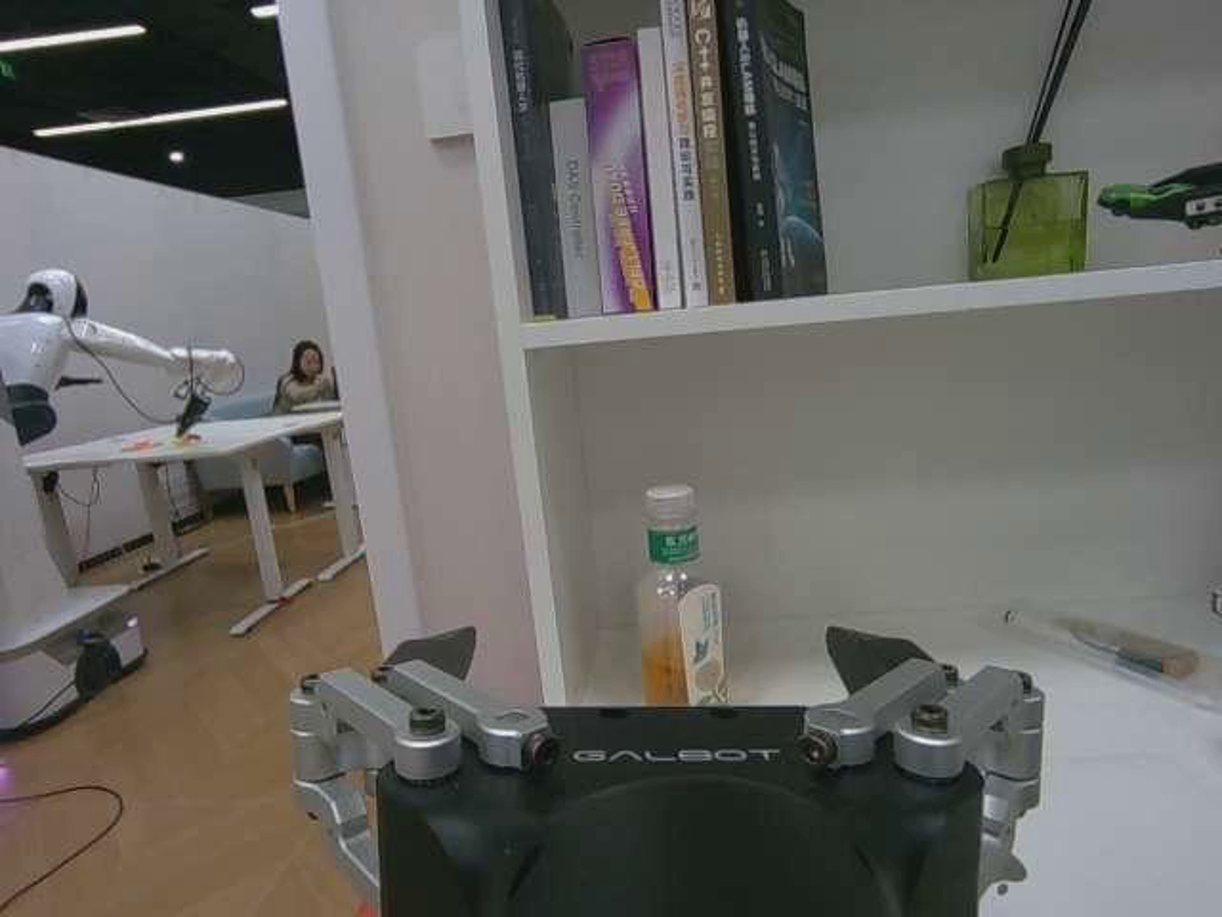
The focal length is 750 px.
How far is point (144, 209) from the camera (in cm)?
461.6
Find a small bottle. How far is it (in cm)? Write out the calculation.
Pixel: (676, 602)
Edges: (639, 598), (719, 592)
Apparent span = sqrt((719 - 639)^2 + (598 - 592)^2) = 80 px
Physical span: about 6.7 cm
Depth = focal length * physical span / apparent span = 750 * 6.7 / 80 = 62.8 cm
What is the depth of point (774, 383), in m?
0.778
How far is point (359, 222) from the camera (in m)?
0.780
